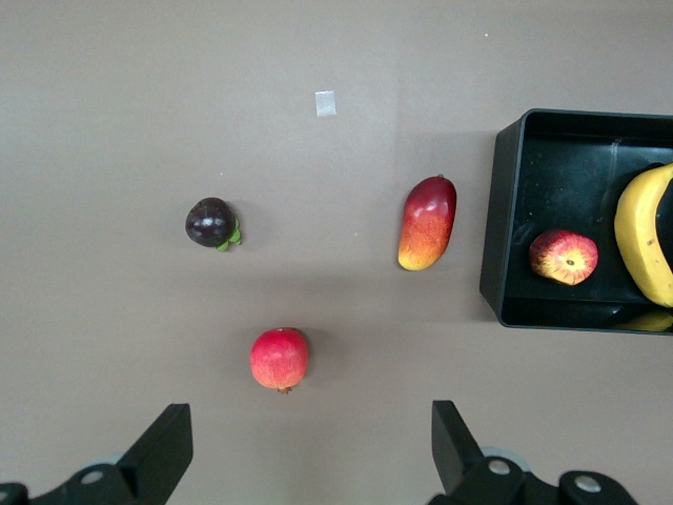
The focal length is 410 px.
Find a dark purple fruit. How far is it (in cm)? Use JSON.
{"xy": [211, 225], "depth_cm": 49.7}
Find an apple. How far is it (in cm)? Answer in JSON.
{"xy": [562, 255], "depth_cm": 48.9}
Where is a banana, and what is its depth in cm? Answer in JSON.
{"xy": [638, 246], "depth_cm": 51.3}
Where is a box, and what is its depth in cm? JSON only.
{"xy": [564, 163], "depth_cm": 53.1}
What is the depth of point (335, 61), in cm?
50.7
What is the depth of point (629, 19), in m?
0.50
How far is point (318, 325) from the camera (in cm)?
57.3
